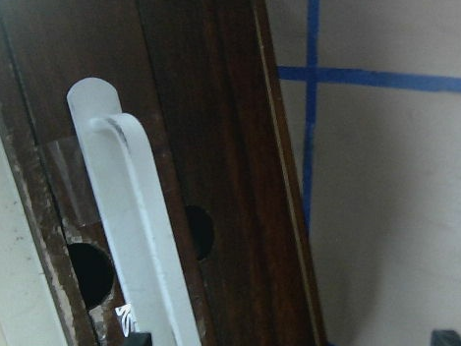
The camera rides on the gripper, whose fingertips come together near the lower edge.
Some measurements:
Query: The handle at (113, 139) left of the gripper? Answer yes or no.
Result: yes
